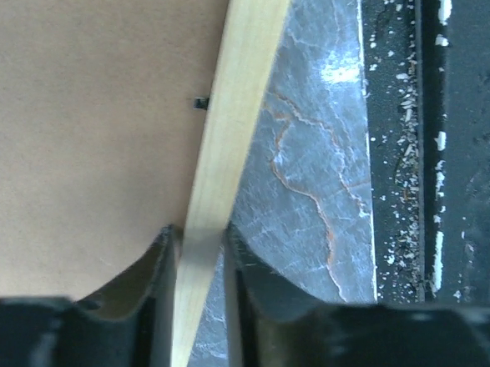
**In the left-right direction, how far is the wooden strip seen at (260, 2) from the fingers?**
1.7 centimeters right, approximately.

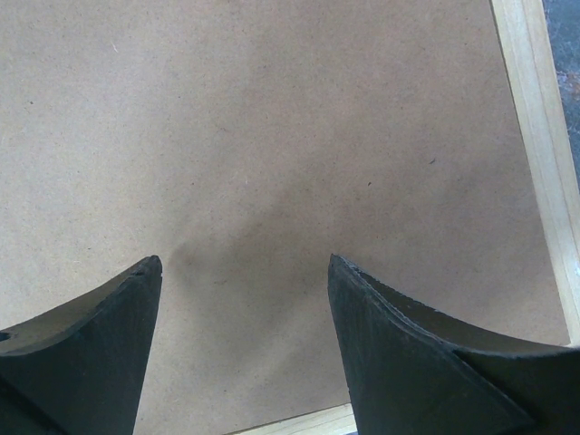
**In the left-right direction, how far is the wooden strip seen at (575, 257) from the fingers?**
12.9 centimeters right, approximately.

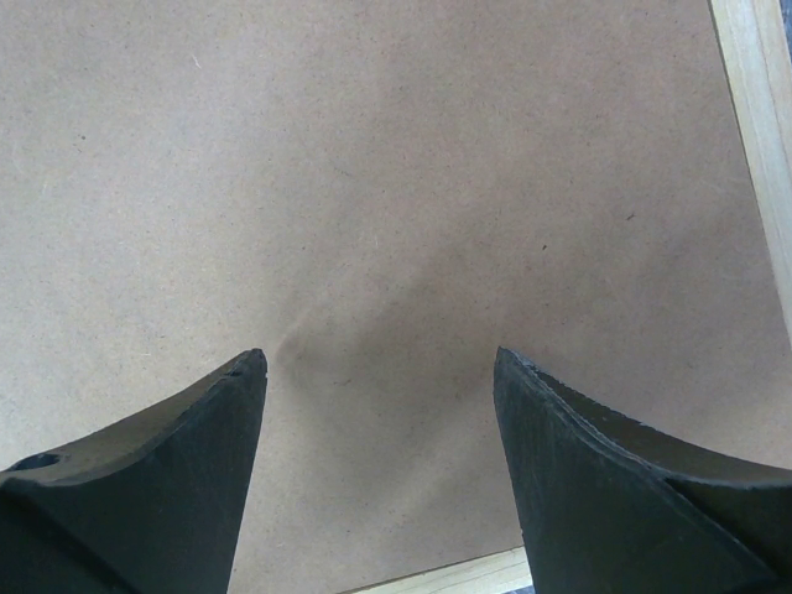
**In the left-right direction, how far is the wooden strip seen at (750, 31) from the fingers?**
9.8 centimeters right, approximately.

